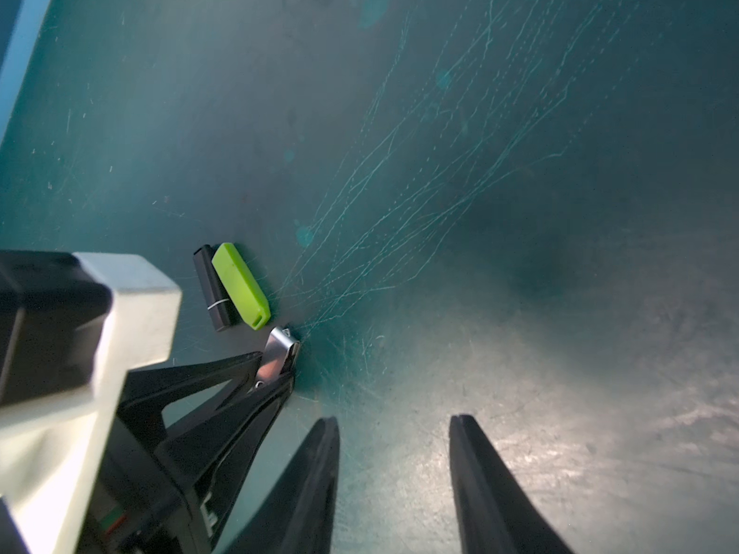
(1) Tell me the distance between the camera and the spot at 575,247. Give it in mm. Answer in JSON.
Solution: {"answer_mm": 121}
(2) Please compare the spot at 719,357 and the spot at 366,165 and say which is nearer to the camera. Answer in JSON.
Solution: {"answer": "spot at 719,357"}
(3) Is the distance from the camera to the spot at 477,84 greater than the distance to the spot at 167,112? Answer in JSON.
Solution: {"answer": false}
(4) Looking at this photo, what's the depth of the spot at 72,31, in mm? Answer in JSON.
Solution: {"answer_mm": 328}
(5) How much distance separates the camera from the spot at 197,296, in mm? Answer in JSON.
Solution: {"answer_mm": 252}
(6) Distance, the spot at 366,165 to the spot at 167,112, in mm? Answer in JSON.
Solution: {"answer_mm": 193}
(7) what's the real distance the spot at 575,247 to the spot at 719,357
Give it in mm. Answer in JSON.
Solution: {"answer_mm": 56}
